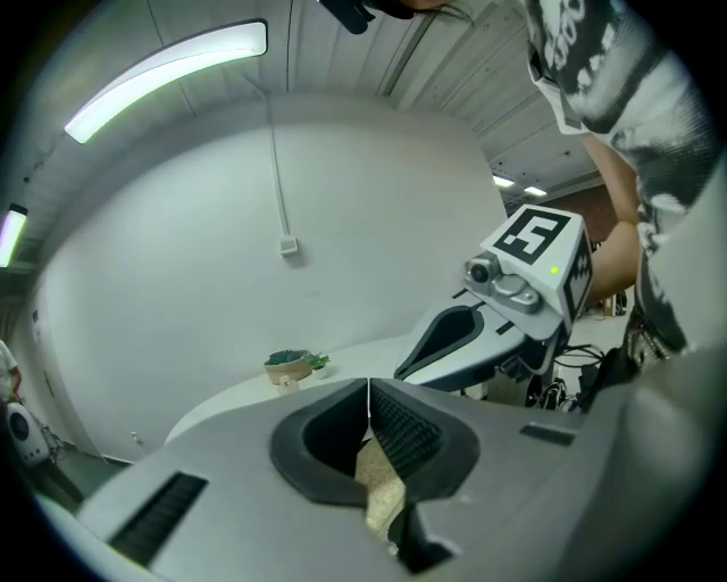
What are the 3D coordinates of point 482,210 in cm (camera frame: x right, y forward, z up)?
(105.4, 128.5, 71.2)

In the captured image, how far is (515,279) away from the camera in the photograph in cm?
10.8

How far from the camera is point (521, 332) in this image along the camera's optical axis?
9.0 cm

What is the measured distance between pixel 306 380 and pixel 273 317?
1.199ft

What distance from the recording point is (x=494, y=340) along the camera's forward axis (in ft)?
0.329

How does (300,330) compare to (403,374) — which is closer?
(403,374)

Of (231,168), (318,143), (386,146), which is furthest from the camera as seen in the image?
(386,146)

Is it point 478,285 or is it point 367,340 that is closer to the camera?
point 478,285

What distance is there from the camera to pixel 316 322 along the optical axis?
2.847 feet

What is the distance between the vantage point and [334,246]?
2.964ft

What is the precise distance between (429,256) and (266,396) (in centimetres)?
116.3

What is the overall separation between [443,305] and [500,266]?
2.48 inches

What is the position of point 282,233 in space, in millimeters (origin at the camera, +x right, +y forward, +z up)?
(-434, 826, 297)

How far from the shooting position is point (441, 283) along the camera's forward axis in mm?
1108

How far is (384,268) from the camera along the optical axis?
984 mm

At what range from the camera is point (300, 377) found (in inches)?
25.18

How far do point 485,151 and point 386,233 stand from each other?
281.6 cm

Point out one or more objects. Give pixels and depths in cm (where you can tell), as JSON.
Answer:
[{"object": "white wall", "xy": [374, 205], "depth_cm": 97.4}, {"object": "ceiling light strip", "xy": [170, 68]}]
